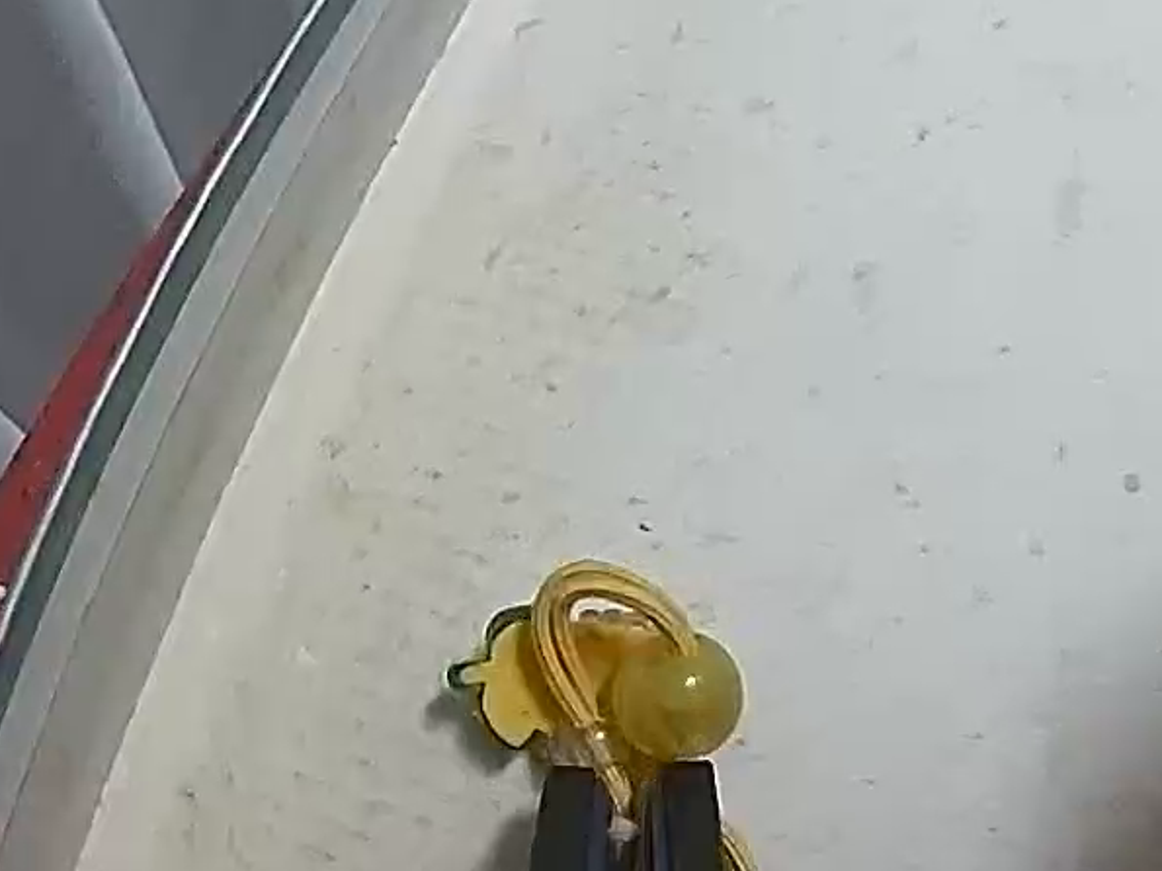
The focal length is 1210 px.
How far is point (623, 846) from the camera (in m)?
0.118
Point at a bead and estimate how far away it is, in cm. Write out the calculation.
Pixel: (674, 704)
Opposite edges: (612, 720), (740, 684)
Size in pixels = √((740 − 612)² + (720 − 684)²) = 133 px
Actual size ≈ 1.4 cm
Depth = focal length × actual size / size in pixels = 1210 × 1.4 / 133 = 12.7 cm
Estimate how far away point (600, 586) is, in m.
0.130
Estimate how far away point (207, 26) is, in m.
0.406
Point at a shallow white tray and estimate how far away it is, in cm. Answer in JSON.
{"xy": [967, 112], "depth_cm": 16.2}
